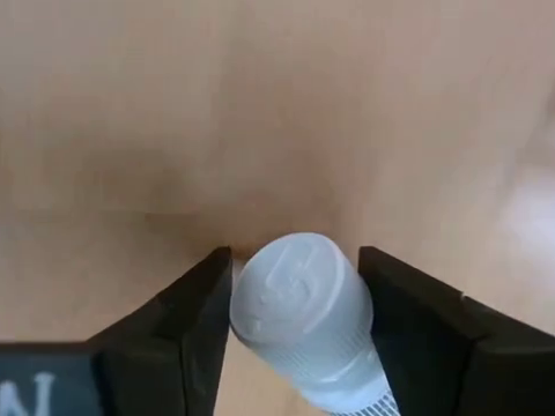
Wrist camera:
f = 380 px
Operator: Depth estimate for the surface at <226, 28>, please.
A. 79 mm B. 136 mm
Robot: A.
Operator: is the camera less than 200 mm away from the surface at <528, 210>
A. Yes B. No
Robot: A.
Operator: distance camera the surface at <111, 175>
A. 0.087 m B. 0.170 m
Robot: A.
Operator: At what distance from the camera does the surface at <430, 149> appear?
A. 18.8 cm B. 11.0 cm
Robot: B.
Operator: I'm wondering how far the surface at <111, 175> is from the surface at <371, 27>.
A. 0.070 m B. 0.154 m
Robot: A.
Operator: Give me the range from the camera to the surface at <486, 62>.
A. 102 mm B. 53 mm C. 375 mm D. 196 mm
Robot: A.
